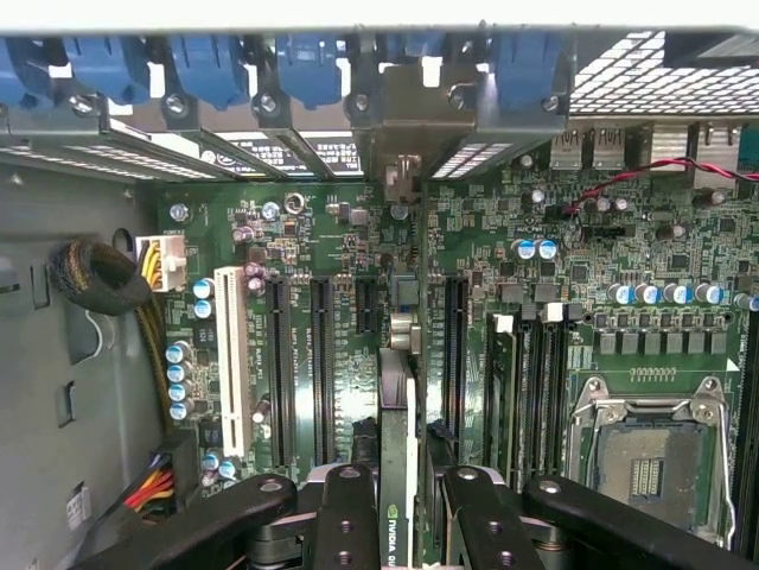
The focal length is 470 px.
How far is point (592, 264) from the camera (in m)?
0.214
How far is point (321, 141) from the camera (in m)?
0.123
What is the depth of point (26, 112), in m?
0.100
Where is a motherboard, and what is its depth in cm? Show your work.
Location: (573, 343)
Edges: (168, 306), (744, 361)
Span in pixels = √((744 − 168)² + (361 − 306)²) = 579 px
Real span ≈ 27.3 cm
Depth = focal length × real span ÷ span in pixels = 470 × 27.3 ÷ 579 = 22.2 cm
